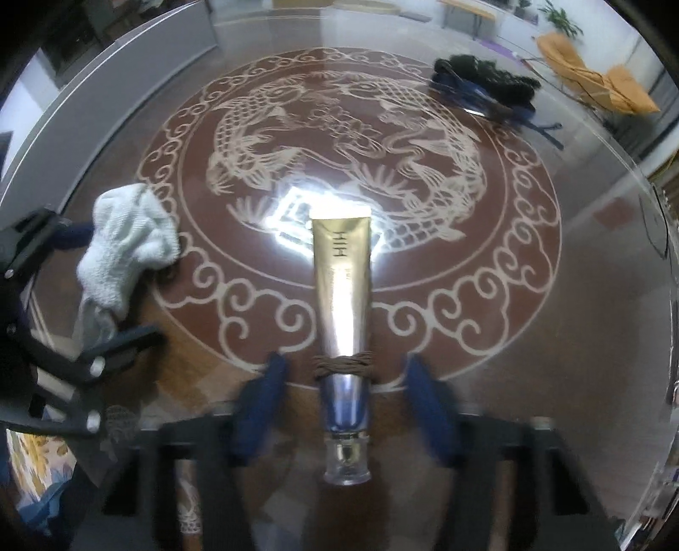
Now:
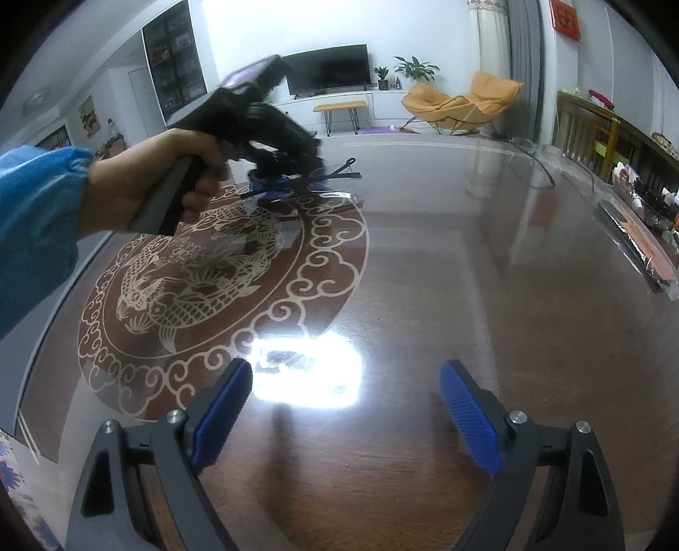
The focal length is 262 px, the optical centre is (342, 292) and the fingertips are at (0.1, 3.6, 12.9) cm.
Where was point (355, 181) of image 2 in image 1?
[553, 148]
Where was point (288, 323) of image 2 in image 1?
[492, 305]
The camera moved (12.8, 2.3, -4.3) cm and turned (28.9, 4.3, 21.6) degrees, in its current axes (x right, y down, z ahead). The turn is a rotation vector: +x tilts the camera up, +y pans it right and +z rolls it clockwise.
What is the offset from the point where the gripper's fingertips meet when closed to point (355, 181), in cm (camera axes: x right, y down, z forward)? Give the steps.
In image 1: (553, 148)
Lens distortion: too large to triangulate
Depth by eye ≈ 30.8 cm
Right of the camera ≈ 1.7 cm
Down from the camera ≈ -13.9 cm
Offset = (right, down, depth) - fingertips = (1.7, -13.9, 30.8) - (0.1, 3.6, 12.9) = (1.6, -17.5, 17.9) cm
Between the fingers? no
